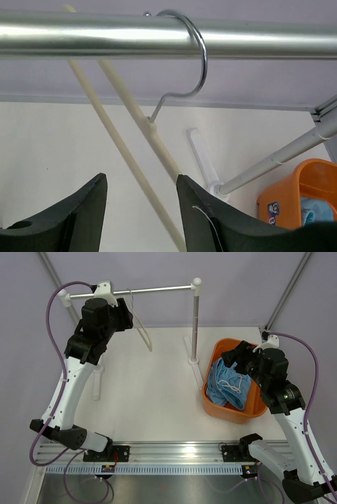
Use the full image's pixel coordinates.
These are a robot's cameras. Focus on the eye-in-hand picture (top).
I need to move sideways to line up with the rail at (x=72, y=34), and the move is 31 millimetres left.
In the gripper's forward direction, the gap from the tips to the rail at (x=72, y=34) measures 24 millimetres.
